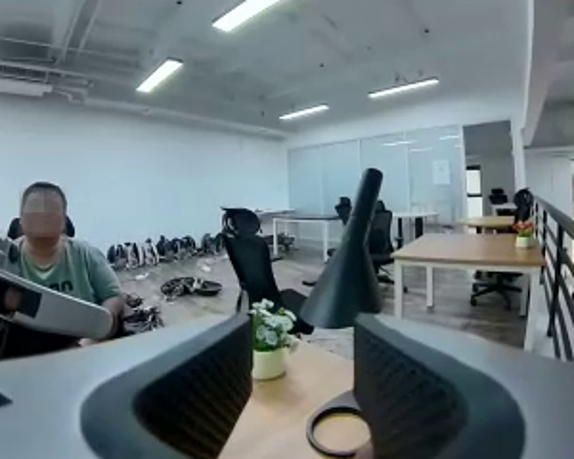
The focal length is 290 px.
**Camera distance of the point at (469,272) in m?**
3.52 m

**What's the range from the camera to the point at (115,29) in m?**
3.07 m

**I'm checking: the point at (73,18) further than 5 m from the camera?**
nope

